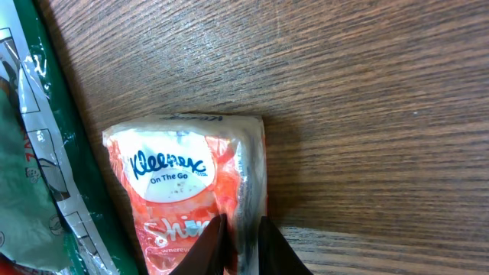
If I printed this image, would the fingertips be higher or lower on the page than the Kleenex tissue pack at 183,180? Lower.
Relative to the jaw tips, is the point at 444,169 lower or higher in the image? Higher.
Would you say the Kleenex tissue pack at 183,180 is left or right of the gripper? Left.
